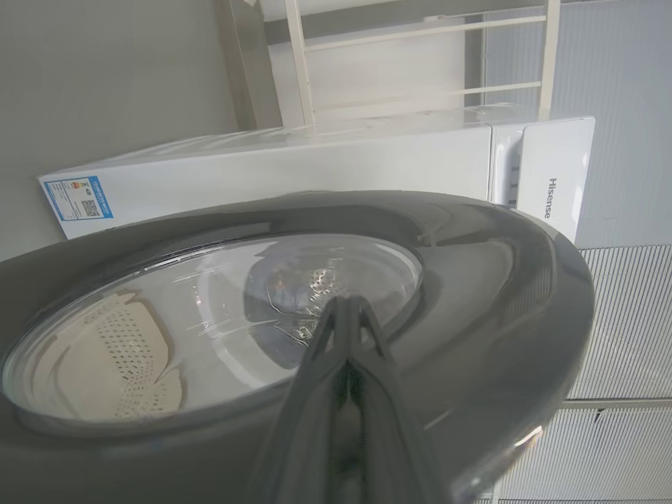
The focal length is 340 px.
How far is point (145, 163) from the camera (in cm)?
48.2
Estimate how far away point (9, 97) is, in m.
0.467
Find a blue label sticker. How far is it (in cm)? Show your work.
Pixel: (78, 198)
Endpoints: (76, 178), (80, 219)
Apparent span = sqrt((80 - 76)**2 + (219 - 178)**2) = 41 px
True span ~ 6.7 cm
Distance = focal length * true span / apparent span = 340 * 6.7 / 41 = 55.6 cm
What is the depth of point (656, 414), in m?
1.206
